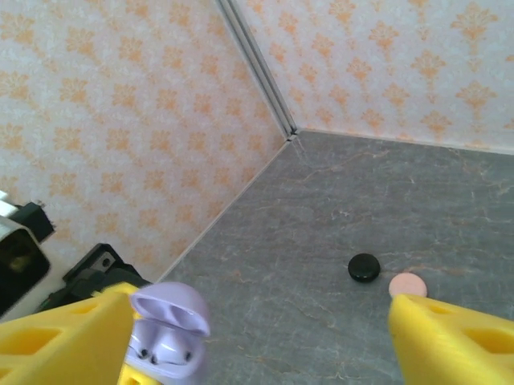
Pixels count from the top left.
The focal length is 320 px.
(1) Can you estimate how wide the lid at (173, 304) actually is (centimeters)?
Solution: 2.0 centimeters.
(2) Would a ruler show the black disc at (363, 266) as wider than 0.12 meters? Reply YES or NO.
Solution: NO.
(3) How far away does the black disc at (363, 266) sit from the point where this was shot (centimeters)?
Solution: 49.1 centimeters.
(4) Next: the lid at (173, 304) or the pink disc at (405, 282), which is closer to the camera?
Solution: The lid.
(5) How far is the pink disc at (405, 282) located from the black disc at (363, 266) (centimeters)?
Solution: 6.7 centimeters.
